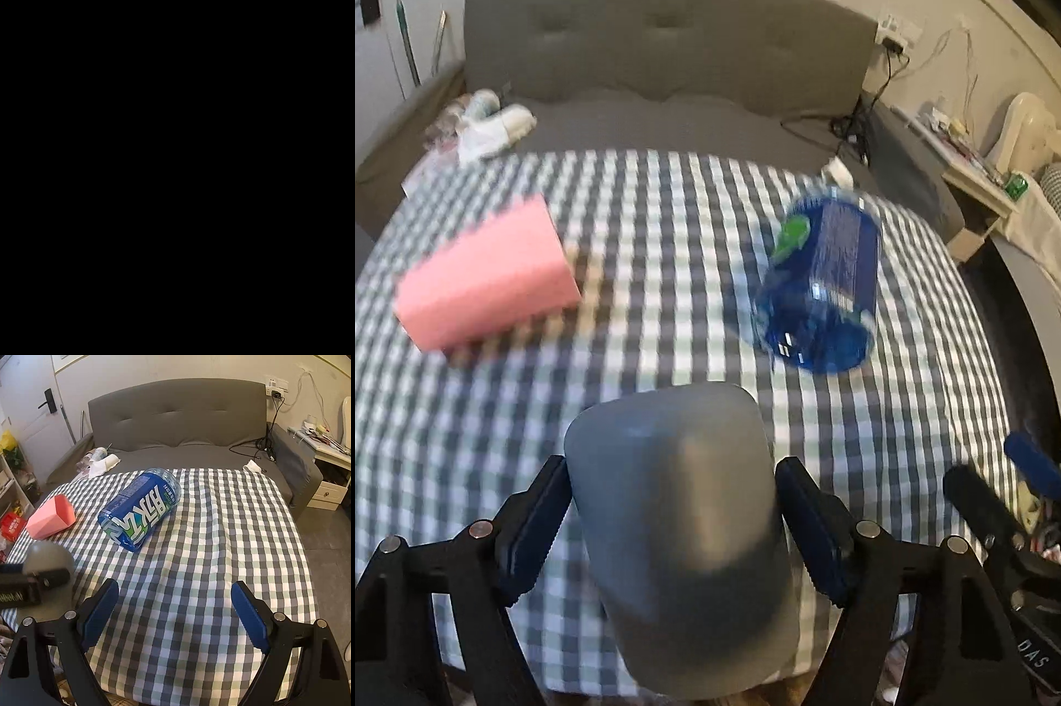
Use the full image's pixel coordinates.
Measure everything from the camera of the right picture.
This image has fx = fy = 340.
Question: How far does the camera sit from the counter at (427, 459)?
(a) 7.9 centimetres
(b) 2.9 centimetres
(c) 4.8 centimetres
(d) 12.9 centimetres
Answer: d

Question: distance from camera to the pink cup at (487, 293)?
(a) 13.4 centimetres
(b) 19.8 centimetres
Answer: a

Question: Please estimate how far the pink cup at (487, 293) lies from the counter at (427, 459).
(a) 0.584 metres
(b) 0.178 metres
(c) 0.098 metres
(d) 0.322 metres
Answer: c

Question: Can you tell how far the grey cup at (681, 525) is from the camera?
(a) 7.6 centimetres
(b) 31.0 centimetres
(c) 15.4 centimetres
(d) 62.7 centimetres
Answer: a

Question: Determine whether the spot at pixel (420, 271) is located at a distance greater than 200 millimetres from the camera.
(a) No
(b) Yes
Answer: a

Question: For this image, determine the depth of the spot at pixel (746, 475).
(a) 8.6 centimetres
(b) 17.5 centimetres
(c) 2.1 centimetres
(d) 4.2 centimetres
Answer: a

